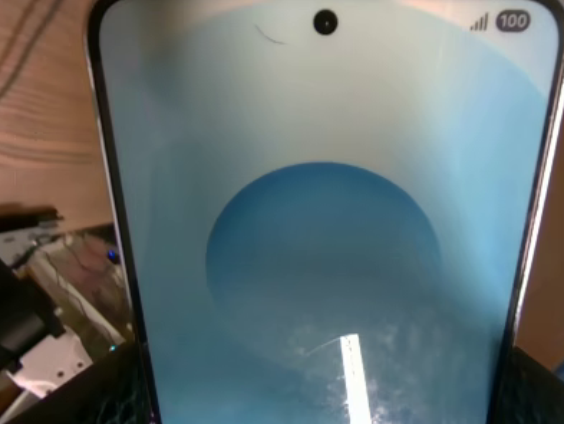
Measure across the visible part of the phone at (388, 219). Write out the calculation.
Actual size ≈ 7.1 cm
Endpoints: (116, 219), (538, 219)
Size in pixels = 538 - 116 = 422 px
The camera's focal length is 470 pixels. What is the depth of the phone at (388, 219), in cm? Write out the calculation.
Depth = focal length · actual size / size in pixels = 470 · 7.1 / 422 = 7.9 cm
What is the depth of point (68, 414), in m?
0.064
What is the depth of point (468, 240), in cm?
8.0
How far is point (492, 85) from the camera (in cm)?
7.1
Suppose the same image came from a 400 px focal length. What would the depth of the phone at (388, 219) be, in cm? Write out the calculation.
Depth = focal length · actual size / size in pixels = 400 · 7.1 / 422 = 6.7 cm
